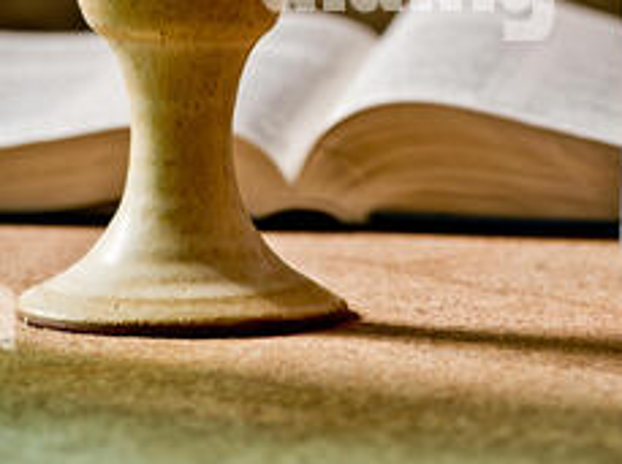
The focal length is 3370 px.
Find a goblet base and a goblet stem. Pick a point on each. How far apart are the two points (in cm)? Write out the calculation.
Goblet base: pixel (180, 299), depth ≈ 85.8 cm
Goblet stem: pixel (180, 218), depth ≈ 86.7 cm
Difference across the image ≈ 2.0 cm
Depth difference = 86.7 - 85.8 = 0.9 cm
Straight-line distance = √(difference across the image² + depth difference²) = √(2.0² + 0.9²) = 2.2 cm
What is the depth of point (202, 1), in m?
0.853
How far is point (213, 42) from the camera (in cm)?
86.0
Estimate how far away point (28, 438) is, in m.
0.759
